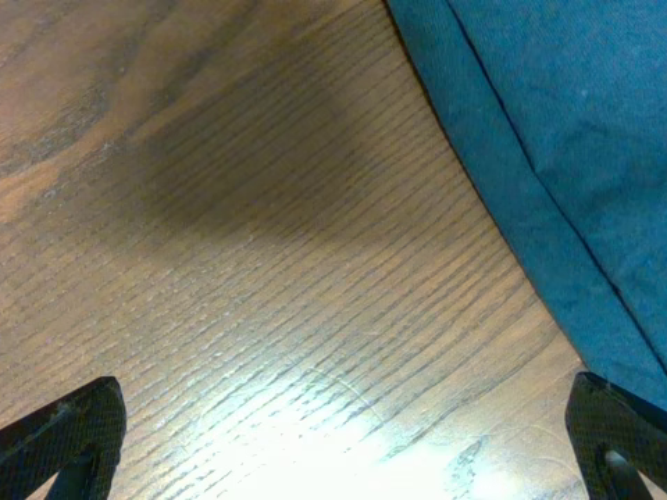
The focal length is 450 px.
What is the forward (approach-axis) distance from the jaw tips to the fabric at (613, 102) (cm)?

11.9

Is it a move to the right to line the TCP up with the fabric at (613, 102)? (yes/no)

Yes

